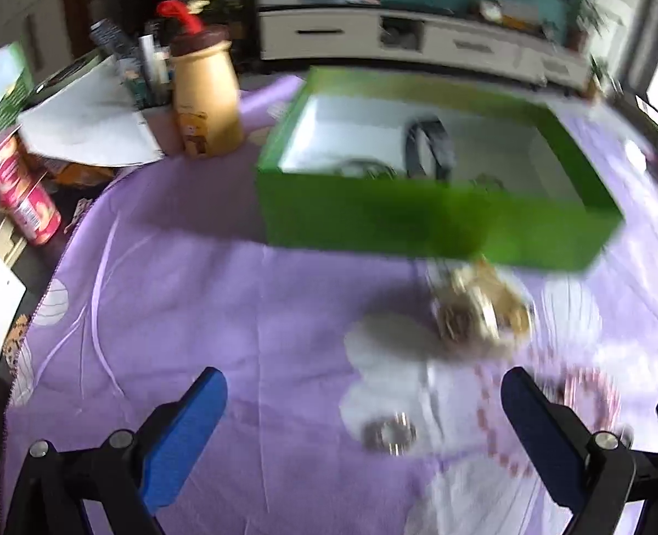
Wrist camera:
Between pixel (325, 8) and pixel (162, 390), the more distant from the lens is pixel (325, 8).
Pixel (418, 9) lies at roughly 1399 mm from the camera.
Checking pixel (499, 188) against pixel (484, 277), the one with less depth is pixel (484, 277).
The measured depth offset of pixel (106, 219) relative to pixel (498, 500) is 144 mm.
